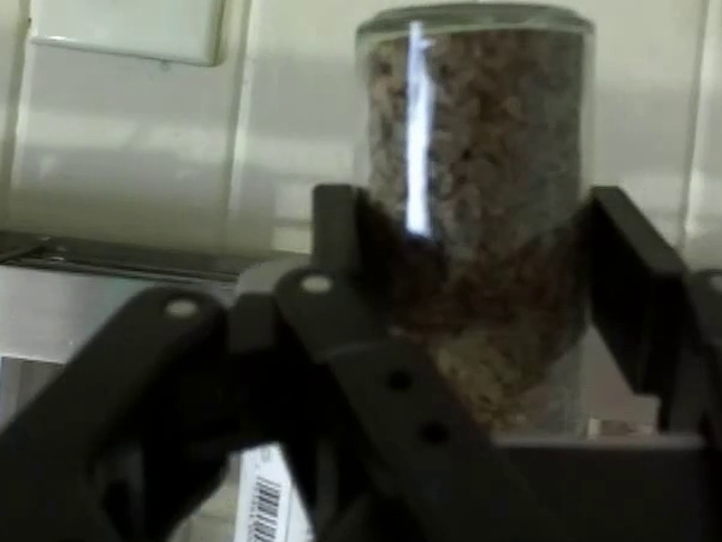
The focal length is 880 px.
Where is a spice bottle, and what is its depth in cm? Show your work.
Position in the image: (475, 68)
Edge pixels: (363, 214), (580, 219)
Apparent span = sqrt((580 - 363)^2 + (219 - 214)^2) = 217 px
Physical span ≈ 3.7 cm
Distance = focal length * physical span / apparent span = 880 * 3.7 / 217 = 15.0 cm
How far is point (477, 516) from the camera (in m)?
0.07
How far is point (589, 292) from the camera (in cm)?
15.9
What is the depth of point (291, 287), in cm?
12.5
